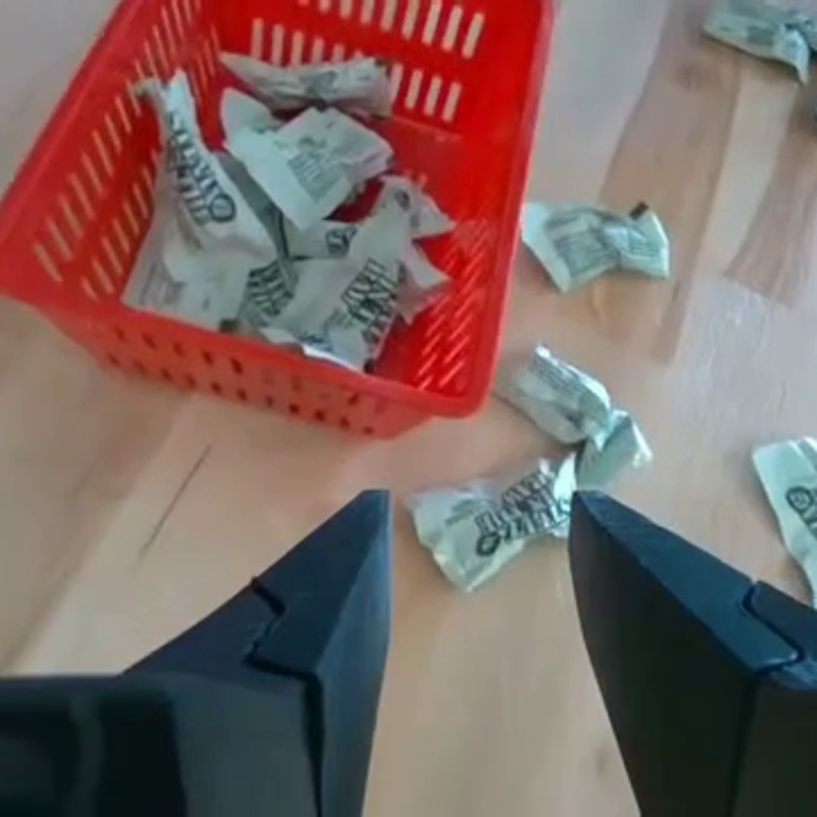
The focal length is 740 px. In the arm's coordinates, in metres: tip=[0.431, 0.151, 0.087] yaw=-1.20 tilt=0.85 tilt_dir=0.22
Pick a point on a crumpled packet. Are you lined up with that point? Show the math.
Crumpled packet: pixel (489, 523)
Where the gripper would land if lowered straight down: (404, 642)
Error right in the picture ≈ 0.023 m
Error up in the picture ≈ 0.031 m
Picture right, in the arm's axes = (cos(yaw), sin(yaw)) = (cos(-1.20), sin(-1.20)) = (0.362, -0.932)
Picture up, in the arm's axes = (-sin(yaw), cos(yaw)) = (0.932, 0.362)
Move = error right * picture right + error up * picture up = 0.023 * (0.362, -0.932) + 0.031 * (0.932, 0.362) = (0.037, -0.010) m
New position = tip + move = (0.431, 0.151) + (0.037, -0.010) = (0.468, 0.141) m
Length of the move = sqrt(0.037^2 + (-0.010)^2) = 0.038 m
Lined up (within 0.02 m)? 0.038 >= 0.02, so no
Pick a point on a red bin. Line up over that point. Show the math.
Red bin: pixel (275, 207)
Where the gripper would land if lowered straight down: (404, 642)
Error right in the picture ≈ -0.044 m
Error up in the picture ≈ 0.117 m
Picture right, in the arm's axes = (cos(yaw), sin(yaw)) = (cos(-1.20), sin(-1.20)) = (0.362, -0.932)
Picture up, in the arm's axes = (-sin(yaw), cos(yaw)) = (0.932, 0.362)
Move = error right * picture right + error up * picture up = -0.044 * (0.362, -0.932) + 0.117 * (0.932, 0.362) = (0.093, 0.083) m
New position = tip + move = (0.431, 0.151) + (0.093, 0.083) = (0.524, 0.234) m
Length of the move = sqrt(0.093^2 + 0.083^2) = 0.125 m
Lined up before moving (within 0.02 m)? 0.125 >= 0.02, so no
